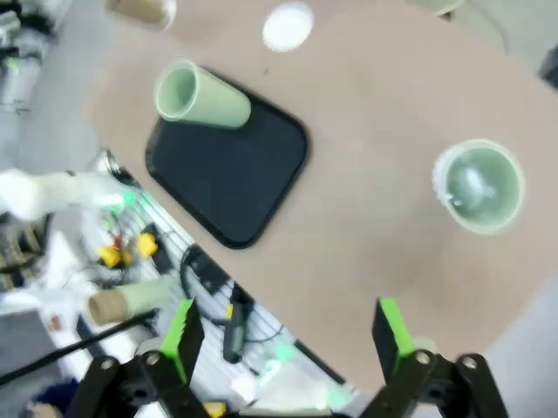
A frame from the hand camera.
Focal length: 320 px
the bare coaster at pixel (289, 26) observed depth: 50 centimeters.
camera distance the spot at (140, 189) minus the spot at (275, 219): 34 centimeters.
d(the spot at (492, 340), the bare coaster at pixel (289, 26)): 64 centimeters.
3D dist the spot at (107, 212) to the spot at (479, 335): 99 centimeters.
the spot at (128, 326) z-depth: 70 centimeters.
sensor-to-spot at (479, 335) distance: 41 centimeters.
the spot at (496, 242) to the spot at (128, 326) straight line: 80 centimeters.
